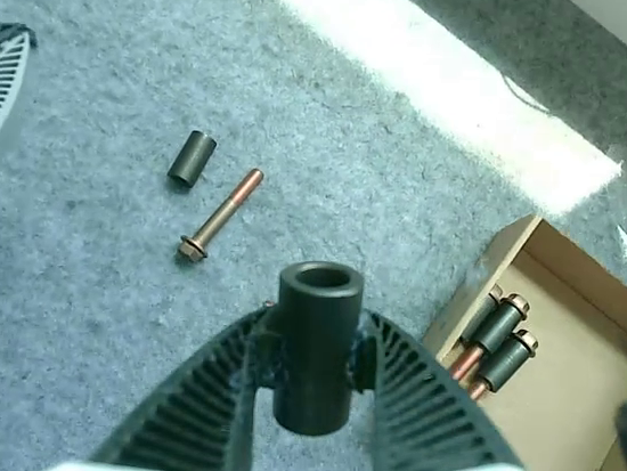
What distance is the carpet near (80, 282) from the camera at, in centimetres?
32.3 centimetres.
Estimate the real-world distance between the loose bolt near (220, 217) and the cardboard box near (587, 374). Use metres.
0.272 metres.
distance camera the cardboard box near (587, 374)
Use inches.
13.7 inches.
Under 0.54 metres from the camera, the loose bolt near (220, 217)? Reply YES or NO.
YES.
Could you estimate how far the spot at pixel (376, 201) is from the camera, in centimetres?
35.9 centimetres.
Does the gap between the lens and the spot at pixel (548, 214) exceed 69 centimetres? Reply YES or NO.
NO.
